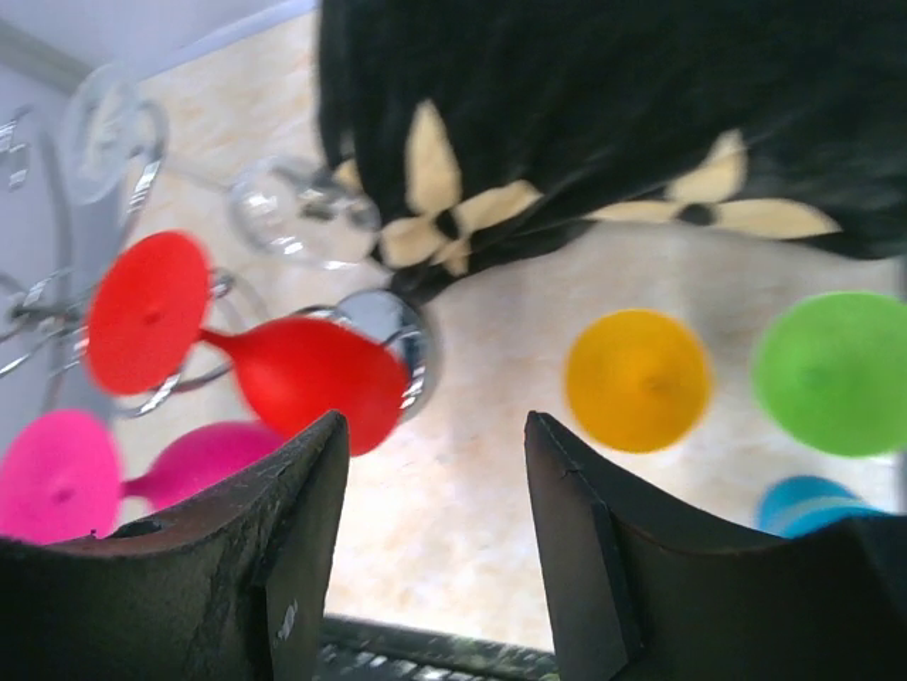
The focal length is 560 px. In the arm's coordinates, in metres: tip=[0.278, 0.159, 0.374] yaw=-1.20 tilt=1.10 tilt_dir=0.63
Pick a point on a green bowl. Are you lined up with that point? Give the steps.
Green bowl: at (829, 362)
Where the gripper would land if lowered straight down: (634, 431)
Gap right in the image ≈ 0.120 m
Gap up in the image ≈ 0.033 m
Image right, in the arm's axes = (cos(yaw), sin(yaw)) = (cos(-1.20), sin(-1.20)) = (0.362, -0.932)
Image up, in the arm's axes = (-sin(yaw), cos(yaw)) = (0.932, 0.362)
Move = gap right × image right + gap up × image up = 0.120 × (0.362, -0.932) + 0.033 × (0.932, 0.362) = (0.074, -0.100) m
Target = tip + move = (0.278, 0.159) + (0.074, -0.100) = (0.352, 0.059) m
Distance to move = √(0.074² + (-0.100)²) = 0.124 m
Lined up (within 0.02 m)? 0.124 ≥ 0.02, so no
